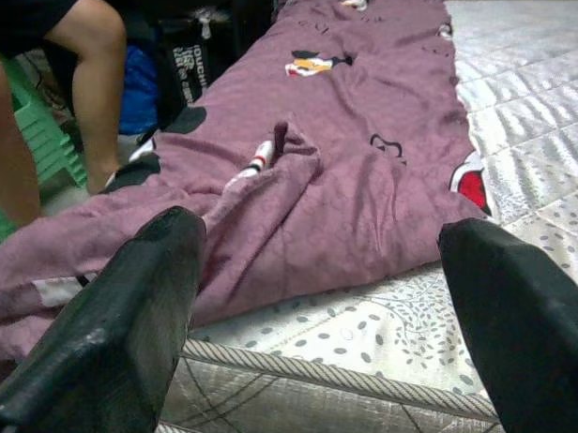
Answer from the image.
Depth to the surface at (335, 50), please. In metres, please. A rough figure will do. 0.76
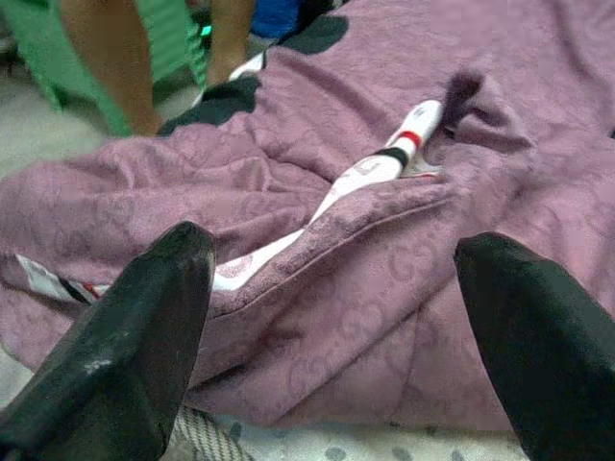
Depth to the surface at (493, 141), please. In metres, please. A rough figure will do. 0.18
